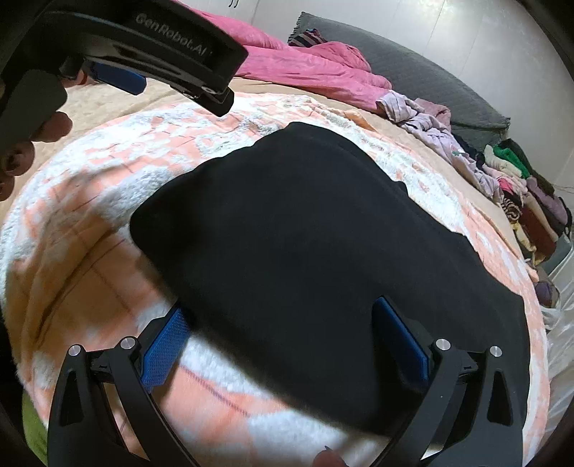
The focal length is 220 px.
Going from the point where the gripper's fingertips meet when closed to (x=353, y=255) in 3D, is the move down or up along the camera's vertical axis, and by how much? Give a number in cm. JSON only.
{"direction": "up", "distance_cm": 2.6}

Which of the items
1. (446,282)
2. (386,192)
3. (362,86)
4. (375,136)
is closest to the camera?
(446,282)

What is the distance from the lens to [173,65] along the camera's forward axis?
1.95 inches

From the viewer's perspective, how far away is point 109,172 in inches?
5.79

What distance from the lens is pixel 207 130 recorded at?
222 mm

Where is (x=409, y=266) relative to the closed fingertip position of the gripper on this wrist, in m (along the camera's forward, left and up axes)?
(0.003, -0.083, 0.016)

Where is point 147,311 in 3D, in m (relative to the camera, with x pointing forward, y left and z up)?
(0.095, 0.073, -0.040)

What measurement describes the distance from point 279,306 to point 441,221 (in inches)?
11.49

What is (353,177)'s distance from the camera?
169 mm

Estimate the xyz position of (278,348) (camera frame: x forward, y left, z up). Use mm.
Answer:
(87, 3, -49)

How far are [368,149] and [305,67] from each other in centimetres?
56.4

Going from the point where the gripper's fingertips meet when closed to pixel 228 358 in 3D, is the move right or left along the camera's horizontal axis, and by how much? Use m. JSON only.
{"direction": "left", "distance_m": 0.029}

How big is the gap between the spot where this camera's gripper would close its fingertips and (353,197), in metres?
0.08

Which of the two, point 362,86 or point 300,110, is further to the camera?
point 362,86

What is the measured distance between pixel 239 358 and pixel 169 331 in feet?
0.12

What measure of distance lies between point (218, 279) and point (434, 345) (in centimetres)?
9.6

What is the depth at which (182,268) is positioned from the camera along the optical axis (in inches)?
3.80

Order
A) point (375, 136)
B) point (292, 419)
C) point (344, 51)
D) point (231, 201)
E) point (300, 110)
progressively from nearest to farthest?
point (292, 419)
point (231, 201)
point (300, 110)
point (375, 136)
point (344, 51)

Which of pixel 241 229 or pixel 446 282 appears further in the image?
pixel 446 282

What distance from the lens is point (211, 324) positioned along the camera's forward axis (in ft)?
0.30

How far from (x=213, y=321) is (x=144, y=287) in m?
0.05

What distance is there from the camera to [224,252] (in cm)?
10.2

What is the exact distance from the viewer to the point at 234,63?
2.19 inches

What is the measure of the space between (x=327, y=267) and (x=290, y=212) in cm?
3.8

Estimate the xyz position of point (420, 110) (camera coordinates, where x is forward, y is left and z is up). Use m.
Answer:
(0.737, -0.610, 0.570)

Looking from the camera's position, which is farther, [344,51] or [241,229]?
[344,51]

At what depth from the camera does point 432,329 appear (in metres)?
0.11
